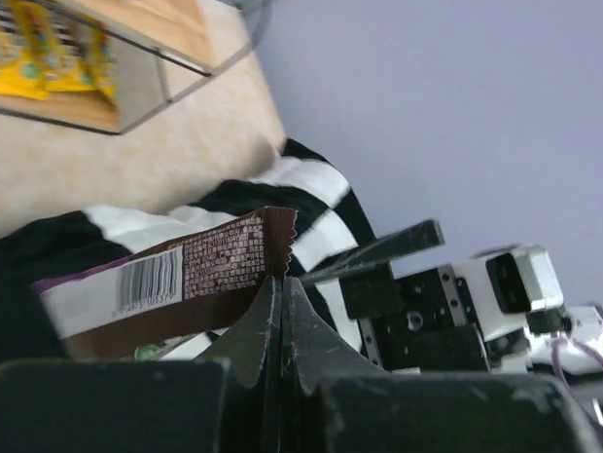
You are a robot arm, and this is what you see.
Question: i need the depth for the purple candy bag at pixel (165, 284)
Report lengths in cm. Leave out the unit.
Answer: 16.0

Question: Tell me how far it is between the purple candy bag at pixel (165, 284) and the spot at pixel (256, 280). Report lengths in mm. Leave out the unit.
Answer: 41

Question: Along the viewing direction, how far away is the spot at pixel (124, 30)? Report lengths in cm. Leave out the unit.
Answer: 33.3

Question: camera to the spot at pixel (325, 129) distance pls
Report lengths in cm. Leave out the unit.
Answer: 95.9

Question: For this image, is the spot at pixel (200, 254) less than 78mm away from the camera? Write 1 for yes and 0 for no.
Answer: 0

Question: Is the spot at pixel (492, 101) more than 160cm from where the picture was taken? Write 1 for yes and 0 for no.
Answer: 0

